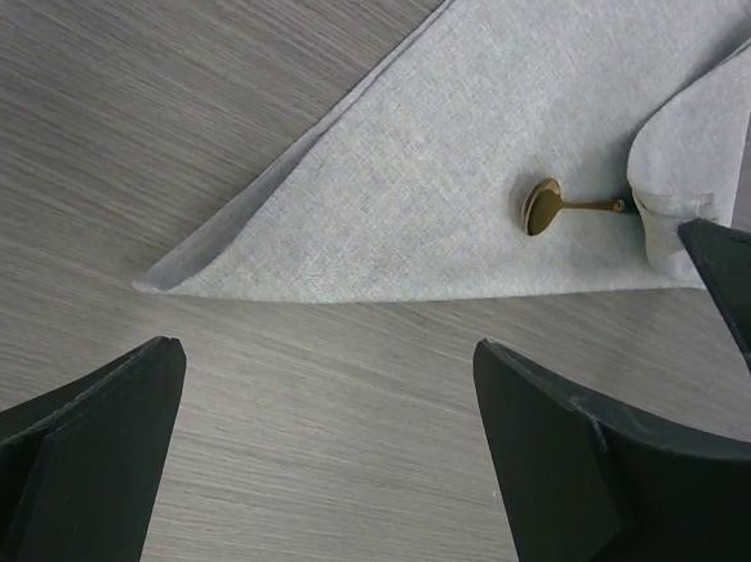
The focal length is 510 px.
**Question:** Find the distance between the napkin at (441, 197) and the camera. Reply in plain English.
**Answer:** Seen from the camera, the napkin at (441, 197) lies at a depth of 32.6cm.

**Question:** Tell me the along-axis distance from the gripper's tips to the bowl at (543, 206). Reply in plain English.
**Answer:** Counting only the direction the gripper points, the bowl at (543, 206) is ahead of the jaw tips by 18.3cm.

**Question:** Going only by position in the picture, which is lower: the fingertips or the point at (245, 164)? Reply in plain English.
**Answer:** In the picture, the fingertips appear lower than the point at (245, 164).

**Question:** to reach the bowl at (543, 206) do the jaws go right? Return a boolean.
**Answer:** true

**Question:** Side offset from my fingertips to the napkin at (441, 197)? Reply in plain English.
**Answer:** Lining my fingers up with the napkin at (441, 197) takes a sideways move of 7.1cm to the right.

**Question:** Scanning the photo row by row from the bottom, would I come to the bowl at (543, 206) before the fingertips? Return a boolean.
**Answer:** False.

